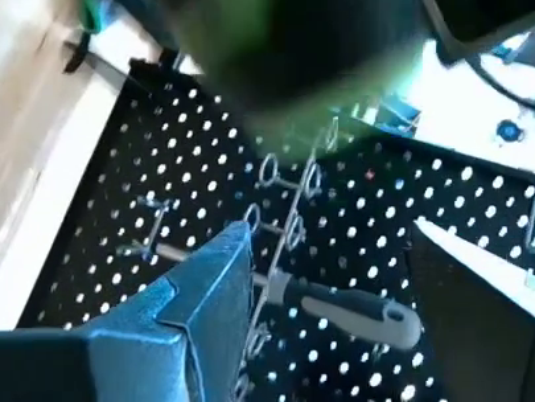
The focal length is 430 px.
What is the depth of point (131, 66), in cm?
39.8
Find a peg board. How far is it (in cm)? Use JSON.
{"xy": [175, 152], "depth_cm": 37.9}
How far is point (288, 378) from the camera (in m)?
0.330
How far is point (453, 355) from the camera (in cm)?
8.2
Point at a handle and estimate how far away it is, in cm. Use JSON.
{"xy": [366, 315], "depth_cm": 27.4}
